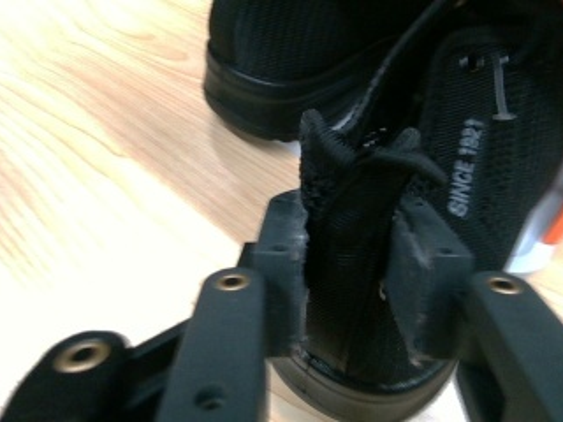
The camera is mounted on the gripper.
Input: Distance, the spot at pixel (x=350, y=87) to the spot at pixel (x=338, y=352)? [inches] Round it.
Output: 7
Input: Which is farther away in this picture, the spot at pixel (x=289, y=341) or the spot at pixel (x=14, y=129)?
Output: spot at pixel (x=14, y=129)
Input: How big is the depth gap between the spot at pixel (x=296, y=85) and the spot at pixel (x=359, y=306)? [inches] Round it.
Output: 4
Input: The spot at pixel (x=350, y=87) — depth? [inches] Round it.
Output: 9
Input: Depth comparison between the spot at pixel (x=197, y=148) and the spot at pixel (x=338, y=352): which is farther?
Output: spot at pixel (x=197, y=148)
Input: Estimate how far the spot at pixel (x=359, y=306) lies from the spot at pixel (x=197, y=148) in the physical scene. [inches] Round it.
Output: 7
